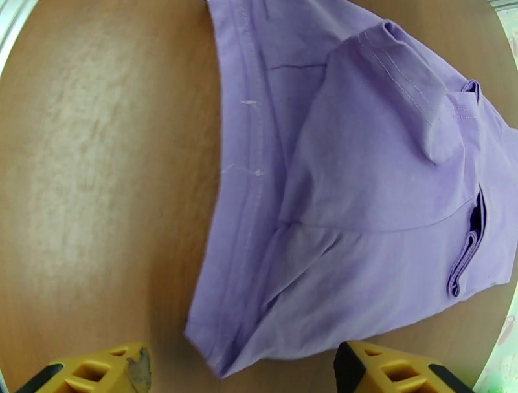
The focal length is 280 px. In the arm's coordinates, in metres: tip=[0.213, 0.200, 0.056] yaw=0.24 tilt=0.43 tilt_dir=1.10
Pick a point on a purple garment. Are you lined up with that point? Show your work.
Purple garment: at (366, 213)
Spot straight below the gripper: (232, 299)
Gap right in the image ≈ 0.074 m
Gap up in the image ≈ 0.041 m
Image right, in the arm's axes = (cos(yaw), sin(yaw)) = (cos(0.24), sin(0.24)) = (0.971, 0.238)
Image up, in the arm's axes = (-sin(yaw), cos(yaw)) = (-0.238, 0.971)
Move = gap right × image right + gap up × image up = 0.074 × (0.971, 0.238) + 0.041 × (-0.238, 0.971) = (0.062, 0.057) m
Goal = tip + move = (0.213, 0.200) + (0.062, 0.057) = (0.275, 0.257) m
Distance to move = √(0.062² + 0.057²) = 0.084 m
Lined up (within 0.02 m)? 0.084 ≥ 0.02, so no
